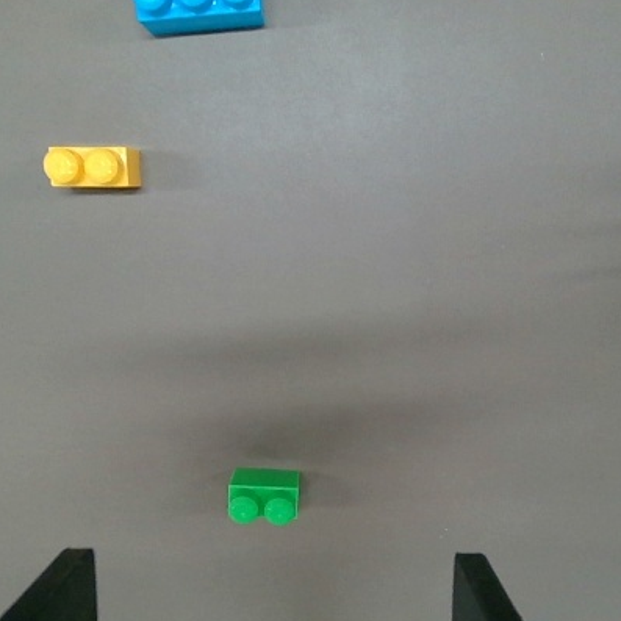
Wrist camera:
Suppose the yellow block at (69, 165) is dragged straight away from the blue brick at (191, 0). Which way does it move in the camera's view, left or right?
Left.

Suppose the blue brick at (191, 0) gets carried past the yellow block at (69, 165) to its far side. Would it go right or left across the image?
Left.

